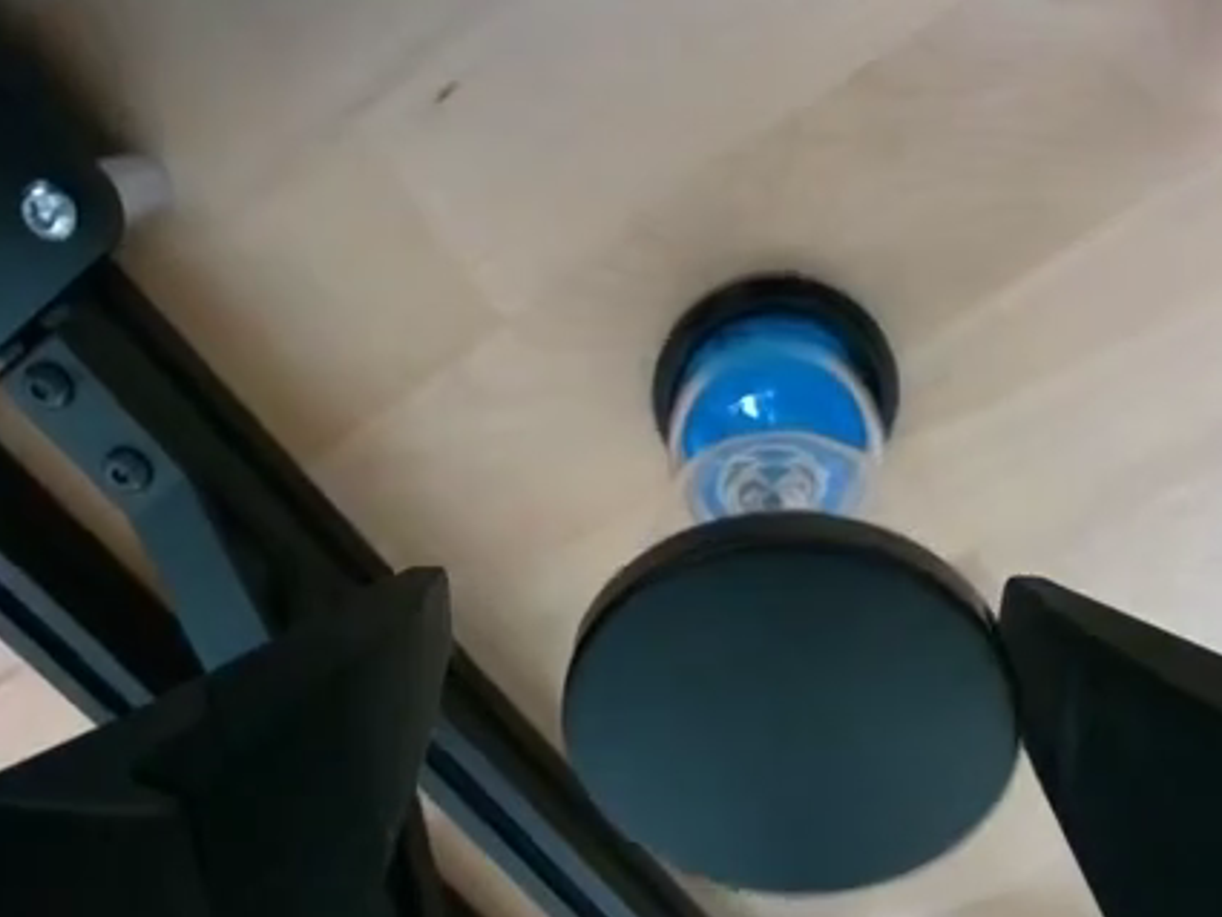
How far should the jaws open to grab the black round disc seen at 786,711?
4.3 centimeters or so.
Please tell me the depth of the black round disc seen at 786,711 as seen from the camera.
The depth is 9.0 centimeters.
